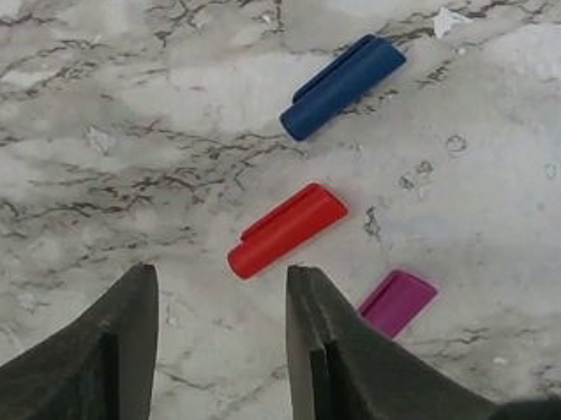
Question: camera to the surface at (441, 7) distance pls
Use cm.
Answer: It's roughly 21.1 centimeters from the lens.

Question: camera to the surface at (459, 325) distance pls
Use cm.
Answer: It's roughly 22.2 centimeters from the lens.

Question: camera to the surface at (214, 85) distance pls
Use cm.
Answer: It's roughly 23.1 centimeters from the lens.

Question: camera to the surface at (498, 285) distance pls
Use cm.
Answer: It's roughly 21.7 centimeters from the lens.

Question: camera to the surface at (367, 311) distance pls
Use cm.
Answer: It's roughly 22.4 centimeters from the lens.

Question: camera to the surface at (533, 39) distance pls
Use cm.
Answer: It's roughly 20.6 centimeters from the lens.

